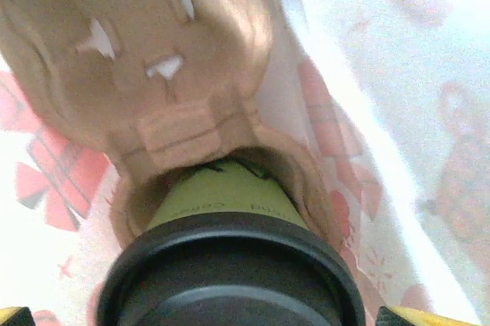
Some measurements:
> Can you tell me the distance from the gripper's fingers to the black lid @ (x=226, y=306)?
It's 0.008 m.
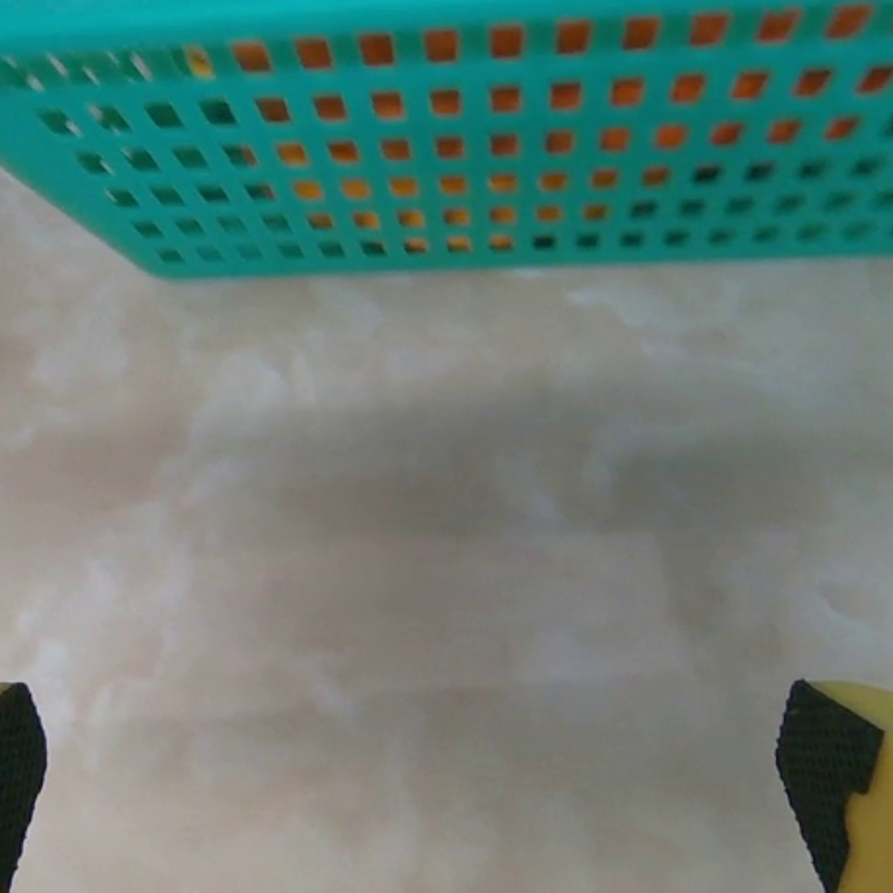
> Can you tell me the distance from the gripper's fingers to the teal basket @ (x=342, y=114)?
It's 0.109 m.
